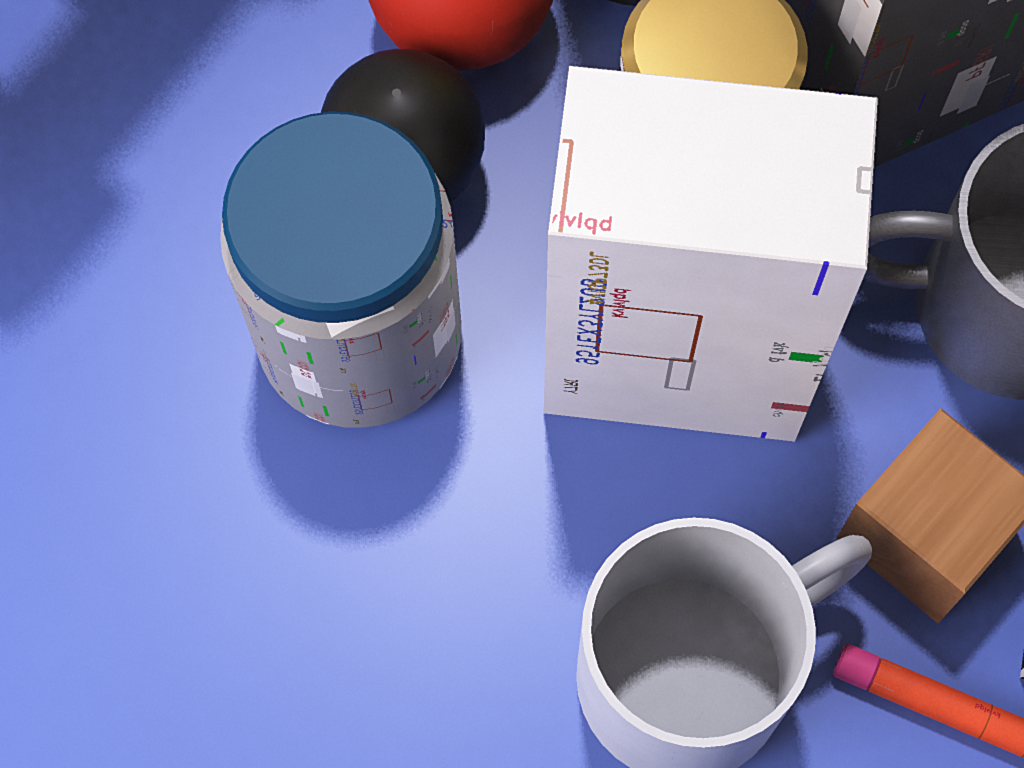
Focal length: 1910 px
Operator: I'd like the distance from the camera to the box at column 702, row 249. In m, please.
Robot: About 0.594 metres.
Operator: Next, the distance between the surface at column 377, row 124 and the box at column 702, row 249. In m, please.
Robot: About 0.137 metres.
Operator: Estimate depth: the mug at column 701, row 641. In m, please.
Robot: About 0.720 metres.
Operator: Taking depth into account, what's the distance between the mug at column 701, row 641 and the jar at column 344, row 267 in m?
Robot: About 0.201 metres.
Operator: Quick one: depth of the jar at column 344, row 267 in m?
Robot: About 0.647 metres.
